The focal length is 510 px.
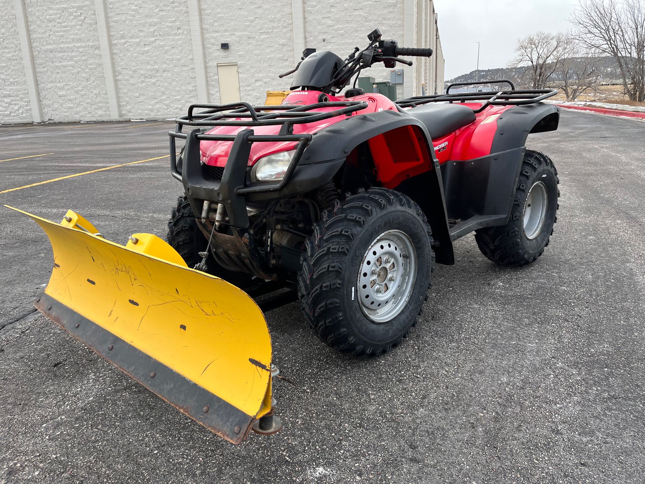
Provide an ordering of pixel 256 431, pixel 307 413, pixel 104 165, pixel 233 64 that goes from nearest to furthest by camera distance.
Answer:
pixel 256 431 < pixel 307 413 < pixel 104 165 < pixel 233 64

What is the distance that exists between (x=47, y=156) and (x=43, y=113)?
62.5 ft

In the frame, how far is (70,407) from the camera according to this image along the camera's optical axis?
2426 mm

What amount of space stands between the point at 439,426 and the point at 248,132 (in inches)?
61.4

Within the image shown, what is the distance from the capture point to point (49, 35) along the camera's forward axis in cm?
2697

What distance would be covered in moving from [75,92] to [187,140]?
2924 cm

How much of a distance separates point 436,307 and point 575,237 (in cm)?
230

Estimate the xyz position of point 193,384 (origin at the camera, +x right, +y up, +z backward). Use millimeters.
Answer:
(-544, -600, -2141)

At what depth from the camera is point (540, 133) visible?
51.3ft

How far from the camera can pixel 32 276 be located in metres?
4.15

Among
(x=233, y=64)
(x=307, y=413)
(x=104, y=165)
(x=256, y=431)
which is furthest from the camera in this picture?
(x=233, y=64)

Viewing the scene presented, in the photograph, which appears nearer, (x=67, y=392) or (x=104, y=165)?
(x=67, y=392)

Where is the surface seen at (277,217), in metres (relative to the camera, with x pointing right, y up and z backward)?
(-0.24, 0.13, -2.79)

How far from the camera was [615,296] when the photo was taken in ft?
11.5

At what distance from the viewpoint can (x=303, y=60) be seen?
3.27 meters

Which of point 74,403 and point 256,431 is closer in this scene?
point 256,431

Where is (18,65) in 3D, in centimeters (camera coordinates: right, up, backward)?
(-1665, 968, -2777)

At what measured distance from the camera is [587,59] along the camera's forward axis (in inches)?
1786

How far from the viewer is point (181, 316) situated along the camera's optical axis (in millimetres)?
2268

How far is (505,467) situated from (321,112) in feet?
6.28

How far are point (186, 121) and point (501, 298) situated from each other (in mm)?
2393

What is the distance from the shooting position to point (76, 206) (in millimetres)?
6766

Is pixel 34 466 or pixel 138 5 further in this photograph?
pixel 138 5
